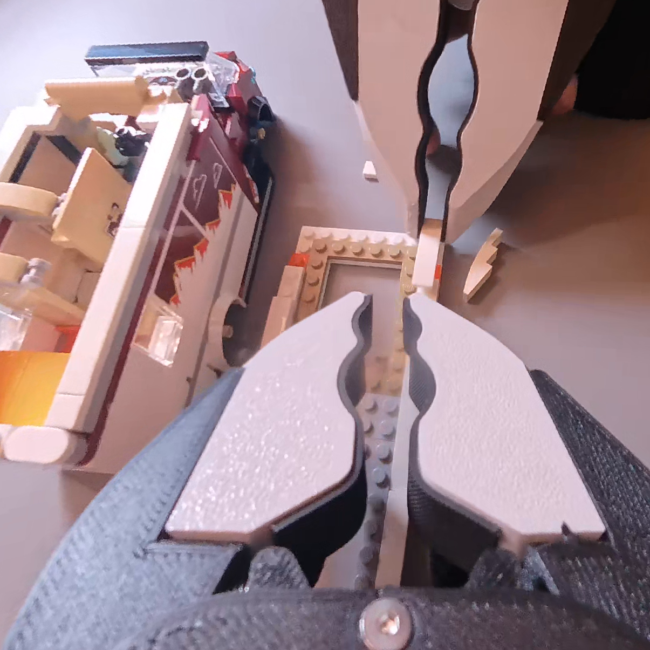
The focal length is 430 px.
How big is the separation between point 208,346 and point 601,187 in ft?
0.581

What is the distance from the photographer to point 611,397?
5.61 inches

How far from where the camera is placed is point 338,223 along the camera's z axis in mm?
201

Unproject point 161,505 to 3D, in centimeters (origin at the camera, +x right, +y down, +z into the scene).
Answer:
(-2.4, 2.8, 7.1)

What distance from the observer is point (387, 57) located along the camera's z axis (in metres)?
0.142

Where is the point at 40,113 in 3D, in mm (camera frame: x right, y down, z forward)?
(-93, -71, 163)

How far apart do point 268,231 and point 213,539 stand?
16.1 centimetres

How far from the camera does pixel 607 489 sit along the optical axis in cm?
6.3

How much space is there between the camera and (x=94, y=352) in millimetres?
119

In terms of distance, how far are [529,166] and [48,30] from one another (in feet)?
1.046

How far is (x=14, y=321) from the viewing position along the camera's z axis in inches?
6.55

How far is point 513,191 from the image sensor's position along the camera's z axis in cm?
18.5

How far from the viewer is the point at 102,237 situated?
0.162 m

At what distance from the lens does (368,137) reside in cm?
15.8

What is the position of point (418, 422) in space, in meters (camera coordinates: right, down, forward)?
(0.018, 0.018, 0.080)
